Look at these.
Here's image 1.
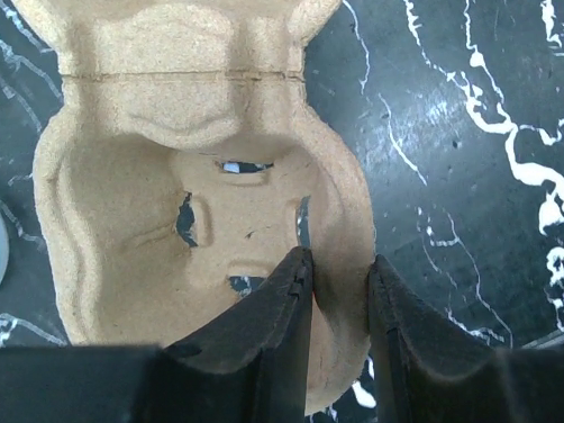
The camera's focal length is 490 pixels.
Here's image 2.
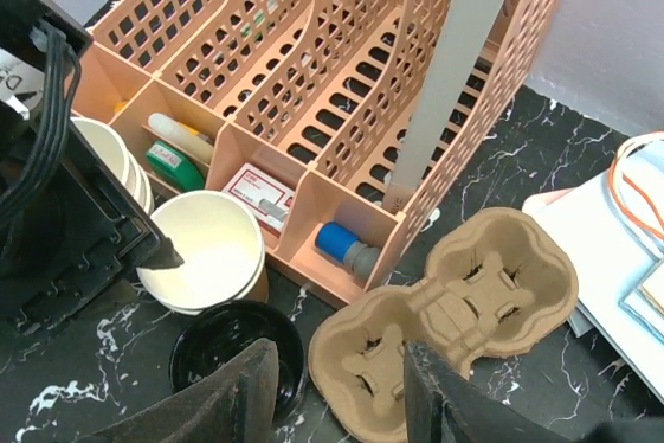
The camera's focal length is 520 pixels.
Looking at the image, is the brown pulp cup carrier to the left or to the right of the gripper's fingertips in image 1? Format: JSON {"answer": "left"}
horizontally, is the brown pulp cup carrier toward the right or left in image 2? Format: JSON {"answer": "right"}
